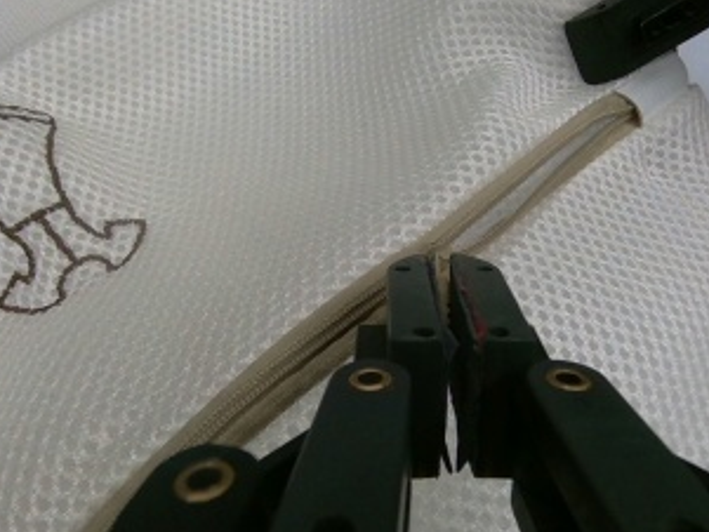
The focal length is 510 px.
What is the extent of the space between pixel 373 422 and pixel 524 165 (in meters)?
0.110

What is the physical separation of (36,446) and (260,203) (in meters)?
0.098

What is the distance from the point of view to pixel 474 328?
78 mm

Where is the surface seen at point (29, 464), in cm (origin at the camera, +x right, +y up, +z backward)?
(-6.4, -3.9, -10.5)

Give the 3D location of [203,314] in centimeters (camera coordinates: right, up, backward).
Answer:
(-3.7, -1.2, -13.0)

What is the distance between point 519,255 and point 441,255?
0.77 inches

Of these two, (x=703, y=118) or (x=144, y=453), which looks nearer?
(x=144, y=453)

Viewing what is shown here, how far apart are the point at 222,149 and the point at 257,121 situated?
0.019 metres

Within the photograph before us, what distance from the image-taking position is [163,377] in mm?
113

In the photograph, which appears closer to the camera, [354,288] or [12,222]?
[354,288]

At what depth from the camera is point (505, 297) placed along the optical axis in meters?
0.086

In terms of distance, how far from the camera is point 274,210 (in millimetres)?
172

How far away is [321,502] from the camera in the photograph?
51 mm

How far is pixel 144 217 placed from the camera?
18.5 cm

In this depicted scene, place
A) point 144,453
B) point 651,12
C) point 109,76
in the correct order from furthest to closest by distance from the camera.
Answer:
1. point 109,76
2. point 651,12
3. point 144,453

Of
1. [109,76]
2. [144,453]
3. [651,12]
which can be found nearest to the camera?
[144,453]

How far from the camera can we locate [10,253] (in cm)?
17.2

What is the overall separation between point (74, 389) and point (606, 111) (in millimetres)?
170

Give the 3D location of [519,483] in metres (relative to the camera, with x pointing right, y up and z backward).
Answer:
(0.024, -0.031, -0.072)

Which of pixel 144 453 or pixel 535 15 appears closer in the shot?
pixel 144 453

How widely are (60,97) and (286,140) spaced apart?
0.290 ft

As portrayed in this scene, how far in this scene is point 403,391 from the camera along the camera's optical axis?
0.219ft

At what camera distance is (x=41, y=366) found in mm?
130
